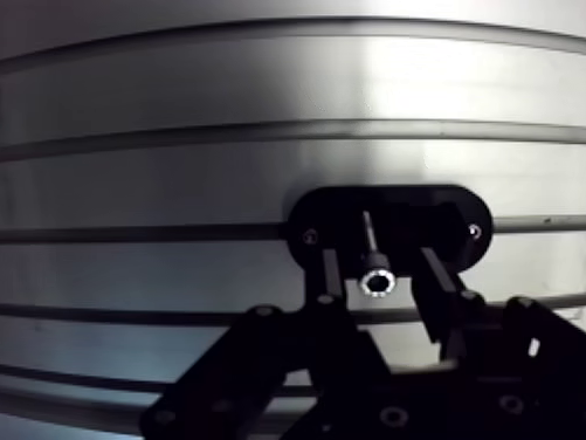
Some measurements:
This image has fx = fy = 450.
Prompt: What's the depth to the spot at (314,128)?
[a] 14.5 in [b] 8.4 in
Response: [b]

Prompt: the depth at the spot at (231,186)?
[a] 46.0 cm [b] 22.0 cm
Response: [b]

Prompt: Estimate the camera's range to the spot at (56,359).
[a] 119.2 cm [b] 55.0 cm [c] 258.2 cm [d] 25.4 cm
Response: [d]

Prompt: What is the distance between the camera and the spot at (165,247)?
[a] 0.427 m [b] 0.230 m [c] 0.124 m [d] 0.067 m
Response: [b]

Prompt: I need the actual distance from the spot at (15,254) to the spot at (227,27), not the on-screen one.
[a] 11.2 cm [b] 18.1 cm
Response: [b]

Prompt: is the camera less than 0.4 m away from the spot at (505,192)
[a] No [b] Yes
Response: [b]

